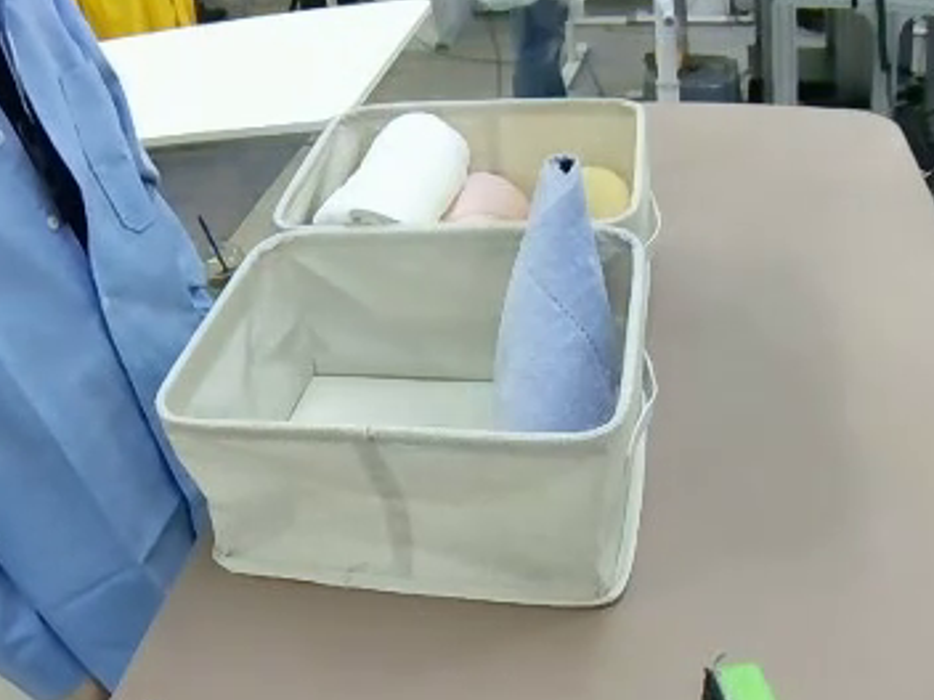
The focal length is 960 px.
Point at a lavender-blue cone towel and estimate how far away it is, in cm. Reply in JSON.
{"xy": [558, 306], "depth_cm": 57.8}
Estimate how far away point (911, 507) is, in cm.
57.0
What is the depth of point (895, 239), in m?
0.800
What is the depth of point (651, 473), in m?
0.641
